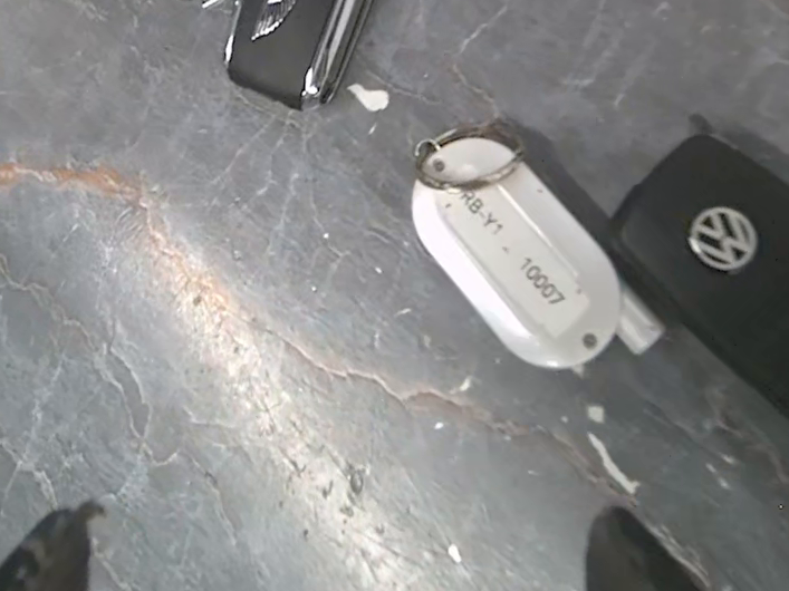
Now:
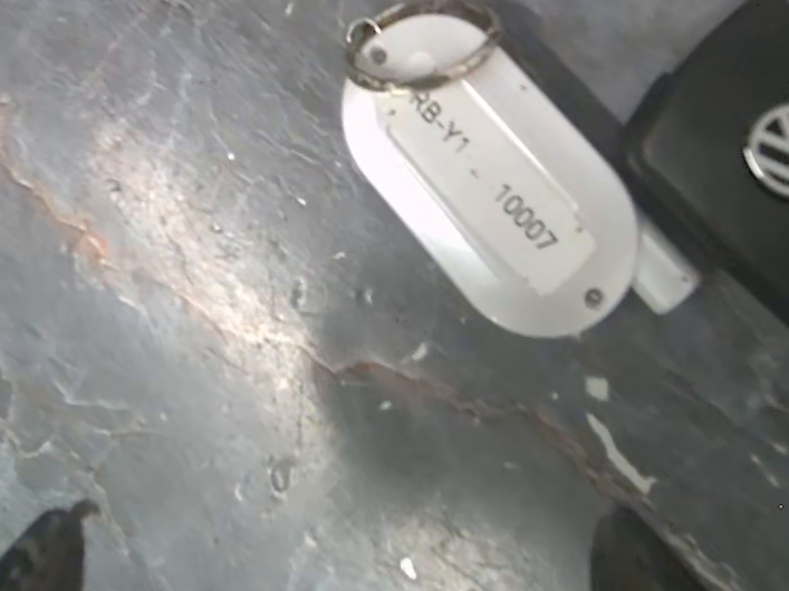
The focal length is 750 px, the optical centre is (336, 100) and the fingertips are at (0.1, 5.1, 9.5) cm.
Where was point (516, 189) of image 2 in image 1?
[535, 261]
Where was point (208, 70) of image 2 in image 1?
[311, 172]
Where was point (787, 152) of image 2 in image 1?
[716, 239]
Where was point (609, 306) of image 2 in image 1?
[601, 346]
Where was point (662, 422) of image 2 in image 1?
[643, 439]
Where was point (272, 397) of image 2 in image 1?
[353, 419]
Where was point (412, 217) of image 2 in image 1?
[461, 281]
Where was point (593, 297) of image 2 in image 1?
[589, 340]
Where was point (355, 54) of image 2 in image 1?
[421, 163]
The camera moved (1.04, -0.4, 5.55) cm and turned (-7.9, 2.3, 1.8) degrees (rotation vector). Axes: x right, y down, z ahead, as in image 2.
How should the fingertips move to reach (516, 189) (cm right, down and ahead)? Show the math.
In image 1: (535, 261)
Lens distortion: small, but non-square pixels can throw off triangulation
Estimated depth ≈ 11.6 cm
Right of the camera = (x − centre x) × depth ÷ focal length = (516 − 336) × 11.6 ÷ 750 = 2.8 cm
Down from the camera = (y − centre y) × depth ÷ focal length = (189 − 100) × 11.6 ÷ 750 = 1.4 cm
From the fingertips = (right, down, depth) − fingertips = (2.8, 1.4, 11.6) − (0.1, 5.1, 9.5) = (2.7, -3.7, 2.1) cm
Between the fingers? no
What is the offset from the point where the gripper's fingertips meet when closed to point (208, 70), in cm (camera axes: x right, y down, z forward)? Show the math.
In image 1: (311, 172)
Lens distortion: small
Corrected for the turn = (311, 172) rotated by (7.9, -2.3, -1.8) degrees = (282, 70)
Disparity in x = 282 − 208 = 74 px
Pixels from centre = 282 − 336 = -54 px
Depth = (focal length × move right − pixels from centre × move ahead) ÷ disparity = (750 × 1.04 − (-54) × 5.55) ÷ 74 = (780 − (-299.7)) ÷ 74 = 1079.7 ÷ 74 = 14.6 cm
Right of the camera = (x − centre x) × depth ÷ focal length = (208 − 336) × 14.6 ÷ 750 = -2.5 cm
Down from the camera = (y − centre y) × depth ÷ focal length = (70 − 100) × 14.6 ÷ 750 = -0.6 cm
From the fingertips = (right, down, depth) − fingertips = (-2.5, -0.6, 14.6) − (0.1, 5.1, 9.5) = (-2.6, -5.7, 5.1) cm
Between the fingers? no
